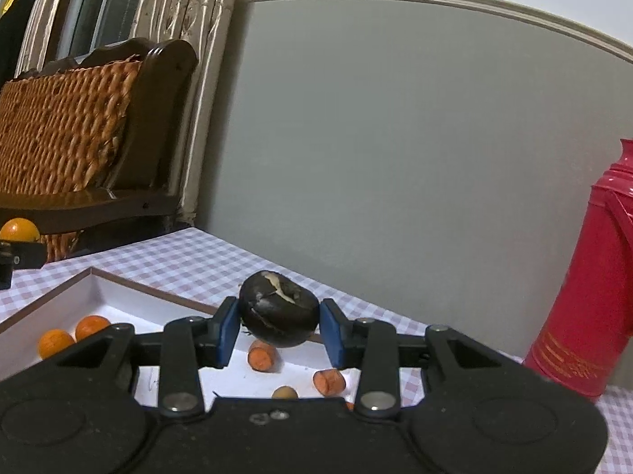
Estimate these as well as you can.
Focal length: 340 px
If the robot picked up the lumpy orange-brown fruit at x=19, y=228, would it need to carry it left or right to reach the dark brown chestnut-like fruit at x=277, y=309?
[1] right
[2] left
1
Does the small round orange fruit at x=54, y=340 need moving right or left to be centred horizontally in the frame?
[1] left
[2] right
2
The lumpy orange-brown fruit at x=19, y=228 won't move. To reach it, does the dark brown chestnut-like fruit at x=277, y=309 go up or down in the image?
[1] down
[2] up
2
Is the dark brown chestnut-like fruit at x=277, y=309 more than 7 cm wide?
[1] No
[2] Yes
1
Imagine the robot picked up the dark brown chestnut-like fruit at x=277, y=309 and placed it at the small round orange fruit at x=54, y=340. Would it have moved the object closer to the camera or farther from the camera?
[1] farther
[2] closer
1
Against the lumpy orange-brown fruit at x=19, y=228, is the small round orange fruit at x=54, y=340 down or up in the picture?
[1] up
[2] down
2
